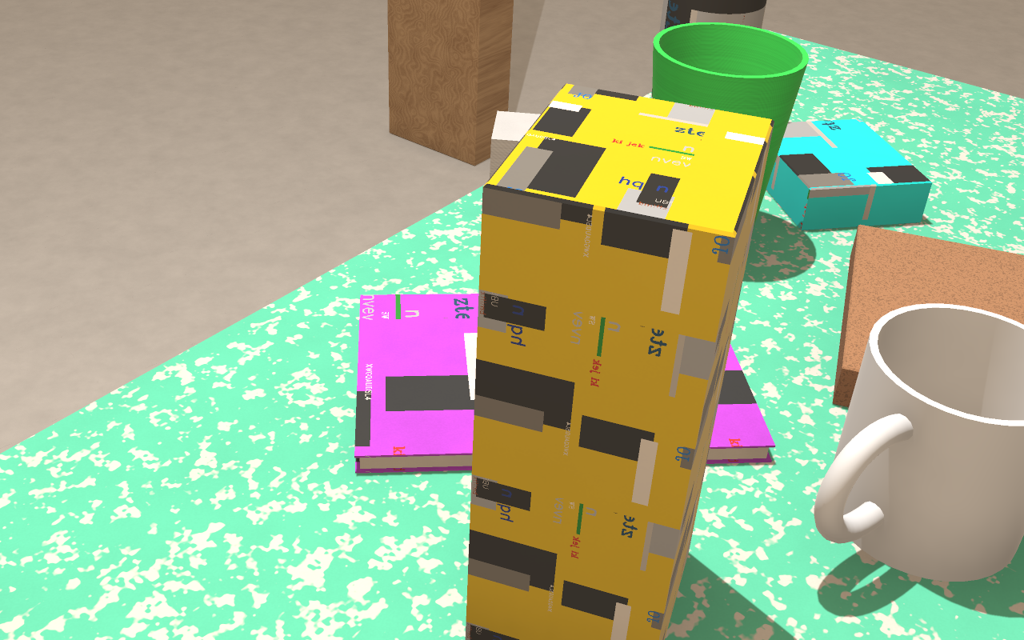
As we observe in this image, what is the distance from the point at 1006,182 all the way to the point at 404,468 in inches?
18.29

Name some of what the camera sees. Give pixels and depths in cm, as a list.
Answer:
- mug (934, 450): 38.3 cm

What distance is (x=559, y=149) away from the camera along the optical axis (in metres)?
0.293

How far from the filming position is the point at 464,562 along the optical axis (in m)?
0.408

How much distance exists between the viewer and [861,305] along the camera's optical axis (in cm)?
52.9

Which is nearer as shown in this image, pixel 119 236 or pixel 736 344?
pixel 736 344

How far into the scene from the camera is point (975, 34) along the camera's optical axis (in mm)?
3646

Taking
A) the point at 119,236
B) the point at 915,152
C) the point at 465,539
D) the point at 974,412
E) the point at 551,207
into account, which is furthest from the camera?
the point at 119,236

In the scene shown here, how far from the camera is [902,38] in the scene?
3.570 meters

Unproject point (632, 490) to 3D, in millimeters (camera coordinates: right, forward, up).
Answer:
(34, 312, -49)

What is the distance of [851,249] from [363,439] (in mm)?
317

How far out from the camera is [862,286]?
0.543 m

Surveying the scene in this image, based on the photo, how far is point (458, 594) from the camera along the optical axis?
0.395 meters

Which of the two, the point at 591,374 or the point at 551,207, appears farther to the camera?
the point at 591,374

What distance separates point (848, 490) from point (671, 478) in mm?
102

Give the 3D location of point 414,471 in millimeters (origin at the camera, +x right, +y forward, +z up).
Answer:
(-40, 447, -62)

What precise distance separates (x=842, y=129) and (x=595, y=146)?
17.29 inches

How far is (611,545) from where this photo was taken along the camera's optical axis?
326mm
